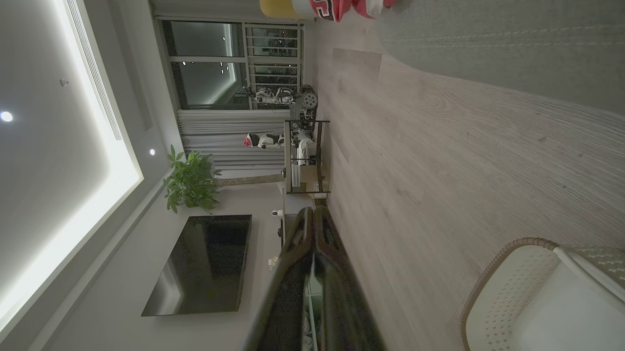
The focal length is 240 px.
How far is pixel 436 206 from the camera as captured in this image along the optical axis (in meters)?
0.808

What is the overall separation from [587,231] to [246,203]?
10.402 ft

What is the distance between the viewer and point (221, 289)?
2.174m

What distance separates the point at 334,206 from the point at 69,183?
9.302 feet

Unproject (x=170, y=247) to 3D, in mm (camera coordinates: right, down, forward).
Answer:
(-1611, 819, 2757)

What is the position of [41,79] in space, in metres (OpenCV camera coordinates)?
(-2.657, -0.949, 2.263)

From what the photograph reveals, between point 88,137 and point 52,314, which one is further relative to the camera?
point 88,137

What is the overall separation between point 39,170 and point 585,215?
358.0cm

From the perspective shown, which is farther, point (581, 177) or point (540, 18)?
point (581, 177)

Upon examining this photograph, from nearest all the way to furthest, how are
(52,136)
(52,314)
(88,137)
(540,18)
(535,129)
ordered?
(540,18) < (535,129) < (52,314) < (52,136) < (88,137)

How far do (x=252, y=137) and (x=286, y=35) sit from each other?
1589 mm

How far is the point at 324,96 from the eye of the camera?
9.165 feet

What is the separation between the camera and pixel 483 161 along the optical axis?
0.606 meters

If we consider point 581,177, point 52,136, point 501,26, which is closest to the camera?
point 501,26

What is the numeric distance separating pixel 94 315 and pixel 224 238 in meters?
1.272

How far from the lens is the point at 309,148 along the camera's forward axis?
3.213m

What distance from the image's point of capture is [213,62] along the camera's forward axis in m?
3.760

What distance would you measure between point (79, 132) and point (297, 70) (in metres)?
2.903

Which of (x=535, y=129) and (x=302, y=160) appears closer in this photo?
(x=535, y=129)

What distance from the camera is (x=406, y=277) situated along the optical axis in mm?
1027

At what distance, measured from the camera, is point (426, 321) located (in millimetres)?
894

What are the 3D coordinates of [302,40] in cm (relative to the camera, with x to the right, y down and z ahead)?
(-13.4, -199.0, 355.5)

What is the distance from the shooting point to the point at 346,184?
6.369 feet
